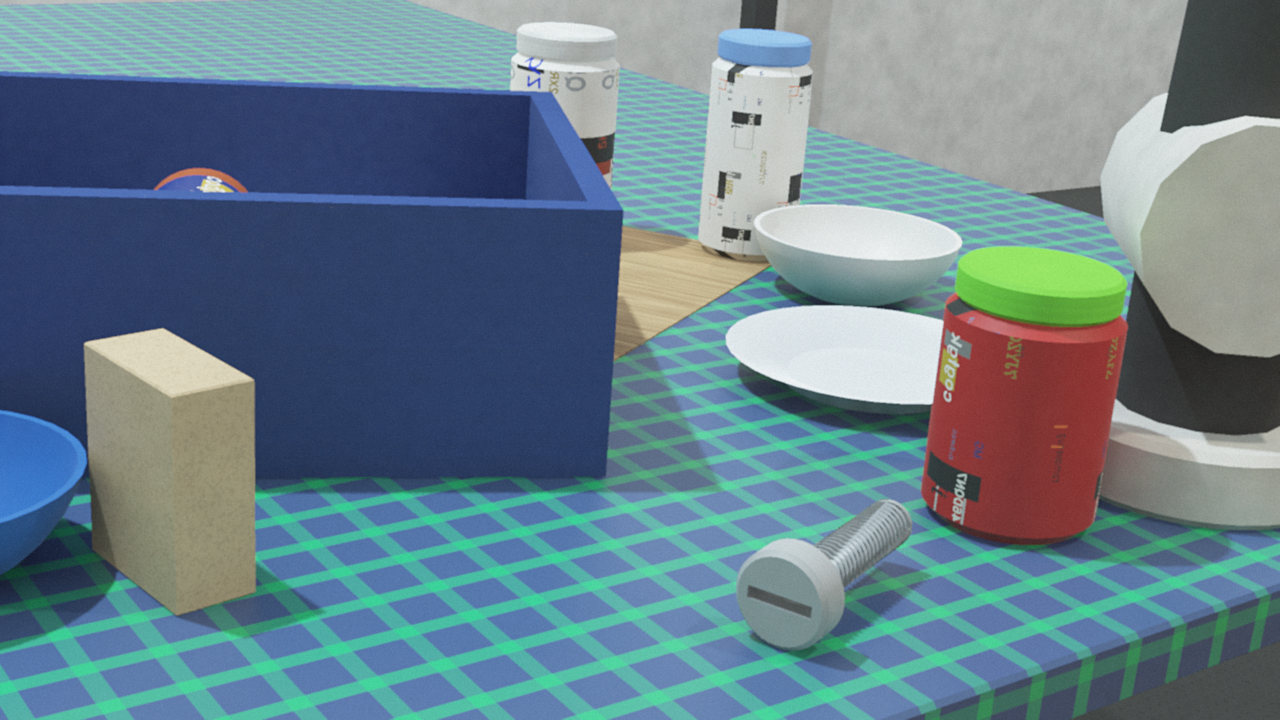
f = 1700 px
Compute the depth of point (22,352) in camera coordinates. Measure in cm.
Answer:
68.5 cm
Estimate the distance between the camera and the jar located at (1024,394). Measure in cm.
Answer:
68.2 cm
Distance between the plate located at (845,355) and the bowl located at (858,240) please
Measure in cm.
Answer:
18.6 cm
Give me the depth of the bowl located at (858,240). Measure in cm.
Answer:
108.4 cm
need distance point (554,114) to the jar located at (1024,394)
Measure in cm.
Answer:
31.8 cm
